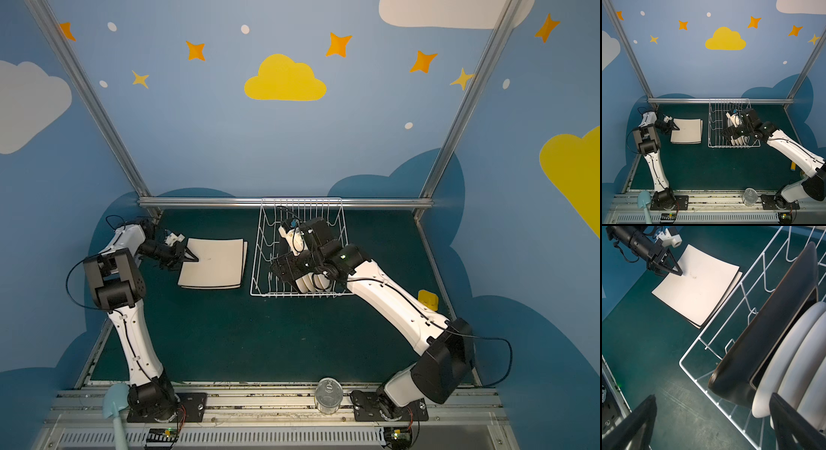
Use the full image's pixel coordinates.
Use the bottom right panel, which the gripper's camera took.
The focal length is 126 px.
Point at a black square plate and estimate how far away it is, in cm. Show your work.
Pixel: (762, 346)
Opposite edges: (728, 400), (816, 252)
Size in pixels = √((816 − 728)² + (400 − 252)²) = 172 px
True size ≈ 19.6 cm
Distance from the camera = focal length × true size / size in pixels = 126 × 19.6 / 172 = 14.4 cm
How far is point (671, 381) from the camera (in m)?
0.364
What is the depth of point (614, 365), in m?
0.445
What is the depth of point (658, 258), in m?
0.366
